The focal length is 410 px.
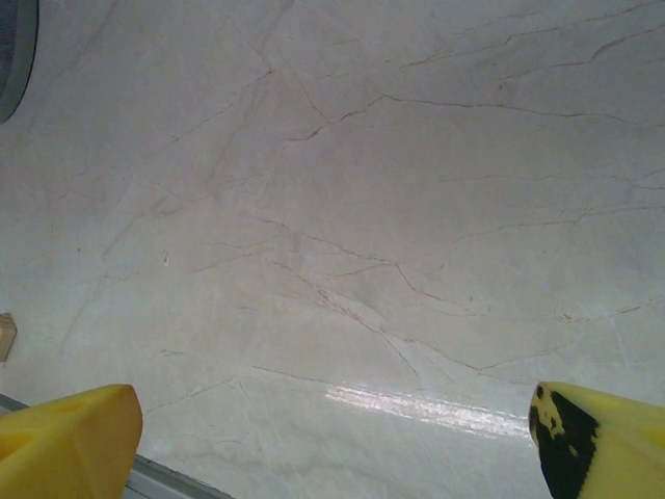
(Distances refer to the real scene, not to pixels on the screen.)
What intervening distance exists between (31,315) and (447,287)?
18.39 inches

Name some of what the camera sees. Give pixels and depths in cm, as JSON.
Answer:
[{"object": "tabletop", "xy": [364, 208], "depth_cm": 21.7}]

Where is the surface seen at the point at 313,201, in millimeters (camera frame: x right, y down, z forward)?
(-8, -29, 236)

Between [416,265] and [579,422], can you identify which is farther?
[416,265]

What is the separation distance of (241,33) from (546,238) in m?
0.22

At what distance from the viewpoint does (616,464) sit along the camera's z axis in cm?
6.6

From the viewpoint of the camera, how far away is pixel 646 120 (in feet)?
0.49

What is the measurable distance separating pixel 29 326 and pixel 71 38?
0.31 m

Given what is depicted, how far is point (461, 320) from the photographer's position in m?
0.19

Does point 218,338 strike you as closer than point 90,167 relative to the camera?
Yes

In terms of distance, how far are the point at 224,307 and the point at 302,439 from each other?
0.10 metres

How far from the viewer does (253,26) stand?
0.26 metres

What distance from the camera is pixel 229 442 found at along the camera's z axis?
27.9cm

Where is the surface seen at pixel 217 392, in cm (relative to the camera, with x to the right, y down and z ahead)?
(-7.7, 9.9, 28.4)

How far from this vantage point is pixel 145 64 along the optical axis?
32.2 cm

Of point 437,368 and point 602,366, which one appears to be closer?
point 602,366

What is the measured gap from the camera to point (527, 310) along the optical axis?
0.17m

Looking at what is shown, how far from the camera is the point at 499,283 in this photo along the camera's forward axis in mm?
181
